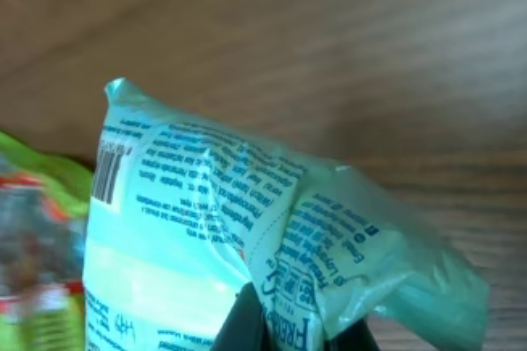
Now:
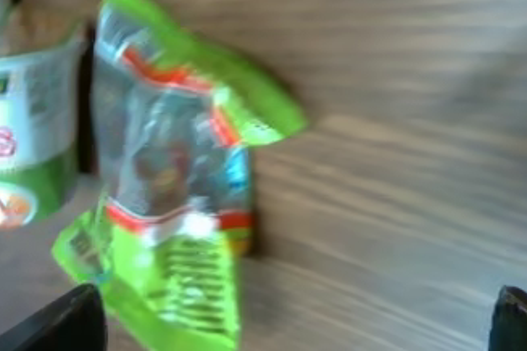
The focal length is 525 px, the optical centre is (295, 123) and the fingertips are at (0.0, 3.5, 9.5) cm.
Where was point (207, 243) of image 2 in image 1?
[60, 310]
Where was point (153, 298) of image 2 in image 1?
out of view
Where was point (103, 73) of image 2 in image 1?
out of view
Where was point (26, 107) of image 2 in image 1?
out of view
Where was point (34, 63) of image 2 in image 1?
out of view
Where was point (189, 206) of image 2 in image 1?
[42, 283]
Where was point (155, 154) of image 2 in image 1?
[10, 243]
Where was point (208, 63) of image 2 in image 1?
[42, 166]
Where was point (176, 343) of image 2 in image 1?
out of view
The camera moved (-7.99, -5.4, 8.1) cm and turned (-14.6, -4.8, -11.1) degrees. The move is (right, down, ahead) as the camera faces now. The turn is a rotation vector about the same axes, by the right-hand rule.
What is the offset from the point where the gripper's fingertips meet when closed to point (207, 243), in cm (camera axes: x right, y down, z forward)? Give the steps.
Match in image 1: (60, 310)
Lens distortion: small
With the camera's turn undone = (60, 310) rotated by (14.6, 4.8, 11.1) degrees = (103, 126)
Shift in y = 126 - 243 = -117 px
Pixels from centre = 126 - 123 = 3 px
Depth = (focal length * move down - pixels from centre * move ahead) / shift = (525 * (-5.4) - 3 * 8.1) / (-117) = (-2835 - 24.3) / (-117) = -2859.3 / (-117) = 24.4 cm
Right of the camera = (x - centre x) * depth / focal length = (207 - 295) * 24.4 / 525 = -4.1 cm
Down from the camera = (y - centre y) * depth / focal length = (243 - 123) * 24.4 / 525 = 5.6 cm
From the fingertips = (right, down, depth) - fingertips = (-4.1, 5.6, 24.4) - (0.0, 3.5, 9.5) = (-4.1, 2.1, 14.9) cm
Would closing now pinch that exact spot? no
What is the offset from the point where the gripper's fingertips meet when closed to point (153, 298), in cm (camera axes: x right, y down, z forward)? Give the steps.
Match in image 1: out of view, so can't triangulate
Depth by eye ~ 25.9 cm
Right of the camera = (x - centre x) * depth / focal length = (153 - 295) * 25.9 / 525 = -7.0 cm
Down from the camera = (y - centre y) * depth / focal length = (298 - 123) * 25.9 / 525 = 8.6 cm
From the fingertips = (right, down, depth) - fingertips = (-7.0, 8.6, 25.9) - (0.0, 3.5, 9.5) = (-7.0, 5.1, 16.4) cm
Would closing now pinch that exact spot? no
